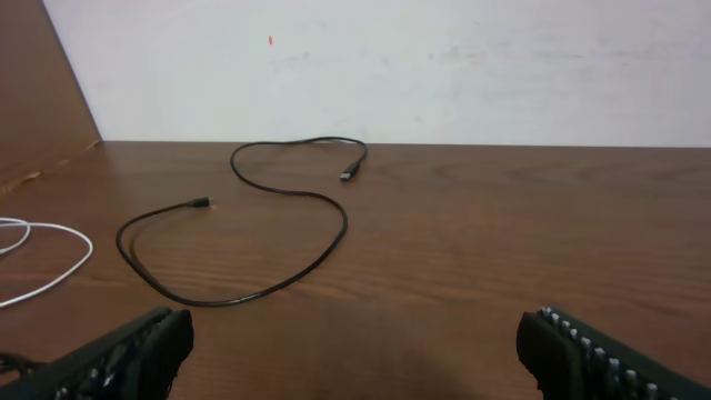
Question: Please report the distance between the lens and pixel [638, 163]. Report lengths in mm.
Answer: The depth is 531 millimetres.

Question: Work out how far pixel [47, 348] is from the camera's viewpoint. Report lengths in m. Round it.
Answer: Maybe 0.29 metres.

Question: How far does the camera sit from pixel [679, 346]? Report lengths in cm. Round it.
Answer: It's 27 centimetres away.

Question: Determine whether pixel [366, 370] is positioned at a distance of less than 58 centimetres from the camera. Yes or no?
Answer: Yes.

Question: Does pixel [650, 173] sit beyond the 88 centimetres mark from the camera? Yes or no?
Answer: No.

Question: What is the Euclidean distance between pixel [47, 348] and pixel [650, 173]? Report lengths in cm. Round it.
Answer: Around 71 centimetres, point to point.

